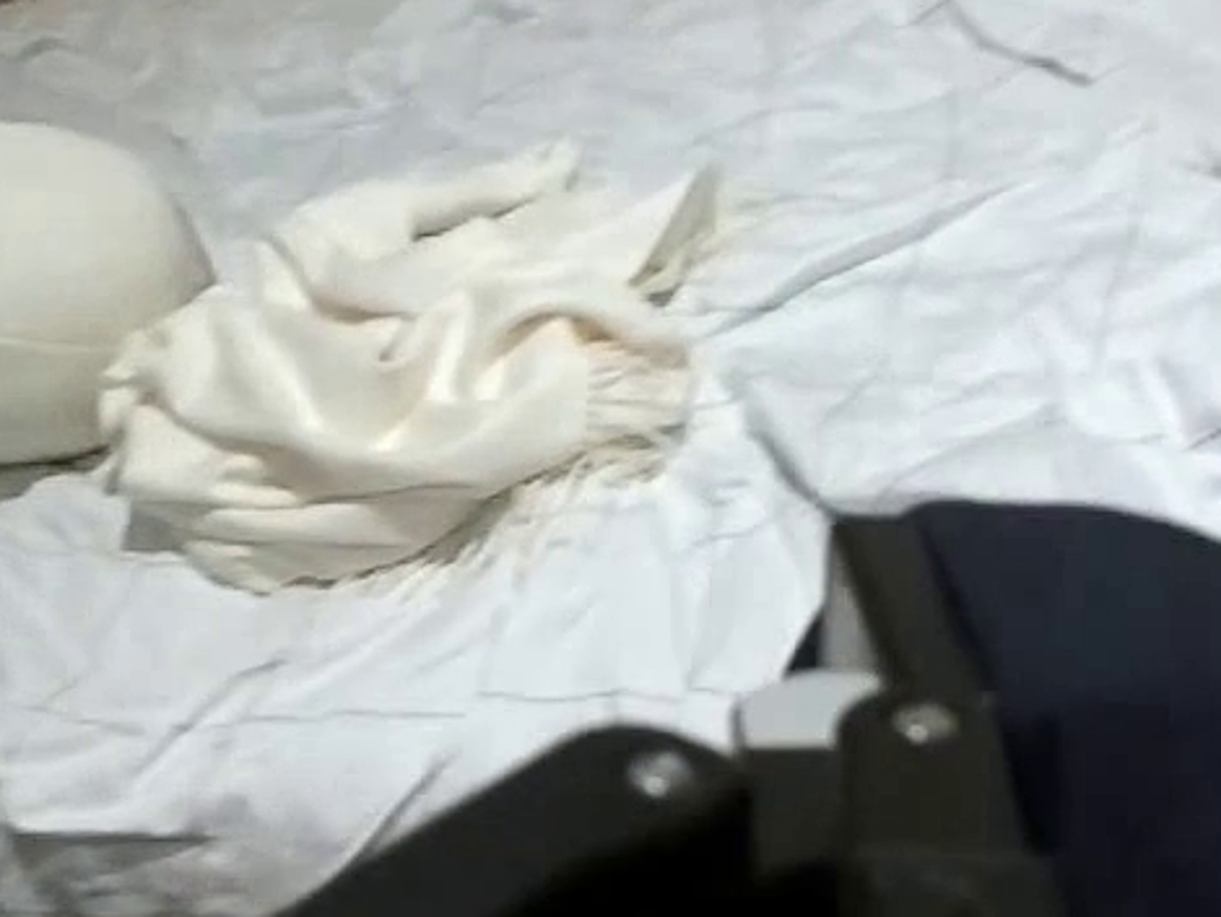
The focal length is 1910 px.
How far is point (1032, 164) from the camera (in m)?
1.52
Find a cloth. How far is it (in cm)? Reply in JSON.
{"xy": [442, 354], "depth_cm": 139.4}
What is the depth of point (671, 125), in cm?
178.4
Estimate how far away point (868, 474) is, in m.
1.24
